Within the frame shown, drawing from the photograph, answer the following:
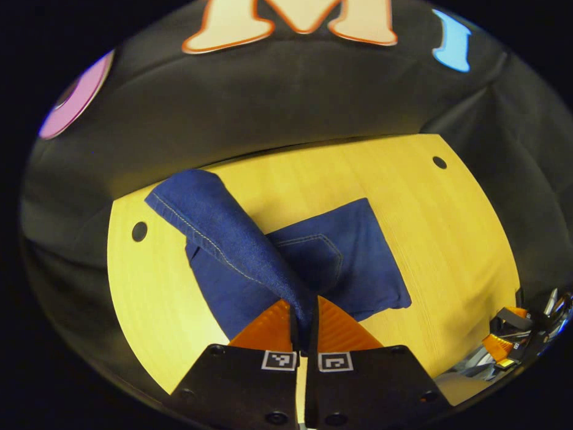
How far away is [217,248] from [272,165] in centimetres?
34.0

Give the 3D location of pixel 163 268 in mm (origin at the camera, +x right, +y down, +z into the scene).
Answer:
(-268, 126, 349)

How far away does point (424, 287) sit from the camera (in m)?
0.29

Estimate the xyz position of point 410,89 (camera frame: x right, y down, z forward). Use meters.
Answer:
(0.238, -0.293, 0.256)

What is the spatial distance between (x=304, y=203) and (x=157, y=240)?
35.4 centimetres

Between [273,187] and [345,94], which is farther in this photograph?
[273,187]

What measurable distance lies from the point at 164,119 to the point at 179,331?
0.44 metres

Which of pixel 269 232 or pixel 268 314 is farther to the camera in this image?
pixel 269 232

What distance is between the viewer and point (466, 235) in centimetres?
33.4

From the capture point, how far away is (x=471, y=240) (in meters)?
0.33

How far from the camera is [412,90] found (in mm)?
258

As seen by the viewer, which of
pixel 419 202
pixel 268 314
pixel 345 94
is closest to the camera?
pixel 268 314

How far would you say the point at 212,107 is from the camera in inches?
9.87

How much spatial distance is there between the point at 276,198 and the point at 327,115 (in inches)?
8.72

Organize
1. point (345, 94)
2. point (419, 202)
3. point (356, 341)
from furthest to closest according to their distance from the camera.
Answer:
point (419, 202)
point (345, 94)
point (356, 341)

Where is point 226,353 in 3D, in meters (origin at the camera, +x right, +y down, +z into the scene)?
(-0.029, 0.069, 0.063)

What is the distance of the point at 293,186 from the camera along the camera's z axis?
1.391ft

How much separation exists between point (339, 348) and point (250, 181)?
0.41 metres

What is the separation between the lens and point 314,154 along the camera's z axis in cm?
45.6

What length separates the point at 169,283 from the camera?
1.091ft

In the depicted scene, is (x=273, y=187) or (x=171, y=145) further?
(x=273, y=187)

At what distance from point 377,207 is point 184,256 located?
1.393 feet

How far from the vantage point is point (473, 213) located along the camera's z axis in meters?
0.36
